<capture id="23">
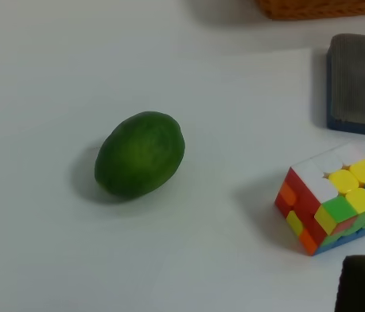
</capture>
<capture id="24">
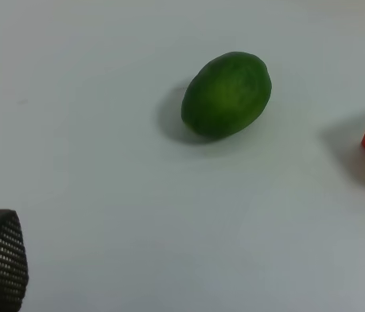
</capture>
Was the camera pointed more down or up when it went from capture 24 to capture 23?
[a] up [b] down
a
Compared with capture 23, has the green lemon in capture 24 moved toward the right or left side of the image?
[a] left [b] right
b
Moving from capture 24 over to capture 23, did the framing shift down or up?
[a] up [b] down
a
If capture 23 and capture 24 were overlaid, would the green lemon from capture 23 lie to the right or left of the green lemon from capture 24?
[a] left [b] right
a
